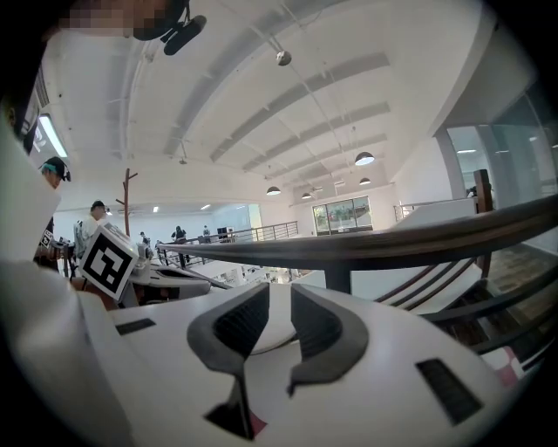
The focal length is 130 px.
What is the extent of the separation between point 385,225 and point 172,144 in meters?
7.881

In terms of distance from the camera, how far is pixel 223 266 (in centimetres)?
420.4

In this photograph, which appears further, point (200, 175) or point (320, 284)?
point (200, 175)

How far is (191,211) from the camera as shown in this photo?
453.1 centimetres

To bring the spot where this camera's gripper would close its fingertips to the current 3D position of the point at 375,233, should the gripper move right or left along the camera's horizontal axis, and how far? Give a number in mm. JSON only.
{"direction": "right", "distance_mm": 203}

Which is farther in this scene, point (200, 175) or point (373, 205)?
point (373, 205)

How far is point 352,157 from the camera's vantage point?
4737 millimetres

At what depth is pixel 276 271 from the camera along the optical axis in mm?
5880

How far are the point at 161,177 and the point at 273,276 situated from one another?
5.701 metres

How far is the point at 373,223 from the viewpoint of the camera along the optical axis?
4830 millimetres

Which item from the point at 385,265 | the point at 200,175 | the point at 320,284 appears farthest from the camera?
the point at 200,175

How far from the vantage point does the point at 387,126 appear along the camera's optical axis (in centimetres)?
286.1

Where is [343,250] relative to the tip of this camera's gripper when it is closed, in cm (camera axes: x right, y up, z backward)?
(14.3, -1.2, -16.0)

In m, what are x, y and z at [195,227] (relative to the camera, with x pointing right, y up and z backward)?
(-3.316, -0.274, -4.620)

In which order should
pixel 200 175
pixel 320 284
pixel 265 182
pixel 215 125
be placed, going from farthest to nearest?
1. pixel 265 182
2. pixel 200 175
3. pixel 215 125
4. pixel 320 284

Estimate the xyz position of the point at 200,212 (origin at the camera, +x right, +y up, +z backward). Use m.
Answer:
(-3.198, 0.313, -4.750)

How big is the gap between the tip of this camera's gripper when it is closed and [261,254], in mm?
302

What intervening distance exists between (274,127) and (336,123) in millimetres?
1790

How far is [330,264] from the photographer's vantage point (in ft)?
0.935

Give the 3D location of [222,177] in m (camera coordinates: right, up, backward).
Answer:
(-2.157, 1.602, -4.557)

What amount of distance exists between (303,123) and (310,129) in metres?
0.420

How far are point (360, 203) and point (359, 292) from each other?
4666 millimetres

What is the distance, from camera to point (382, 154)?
169.01 inches

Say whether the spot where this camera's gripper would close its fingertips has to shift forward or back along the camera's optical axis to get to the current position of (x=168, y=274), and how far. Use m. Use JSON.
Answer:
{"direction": "forward", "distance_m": 0.074}

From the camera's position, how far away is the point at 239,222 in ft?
19.081

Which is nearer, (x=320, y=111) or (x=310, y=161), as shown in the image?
(x=320, y=111)

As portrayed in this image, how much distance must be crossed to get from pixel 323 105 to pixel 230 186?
407.2 cm
